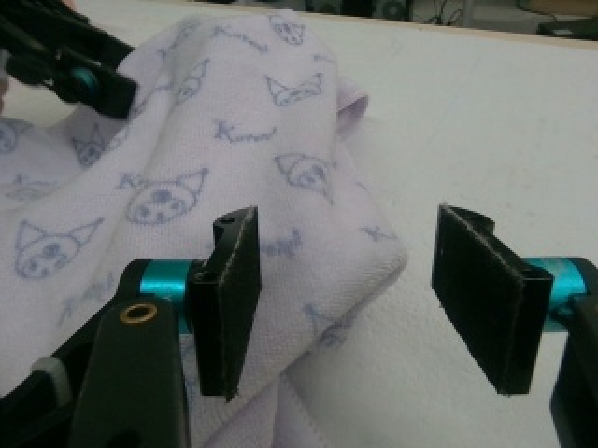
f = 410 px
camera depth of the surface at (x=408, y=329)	17.0 cm
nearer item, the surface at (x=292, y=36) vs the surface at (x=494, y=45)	the surface at (x=292, y=36)
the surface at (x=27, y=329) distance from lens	13.5 cm
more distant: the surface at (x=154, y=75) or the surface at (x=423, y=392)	the surface at (x=154, y=75)
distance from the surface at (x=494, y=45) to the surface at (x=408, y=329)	31.3 cm
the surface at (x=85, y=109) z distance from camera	24.8 cm
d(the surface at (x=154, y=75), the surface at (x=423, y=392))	20.9 cm
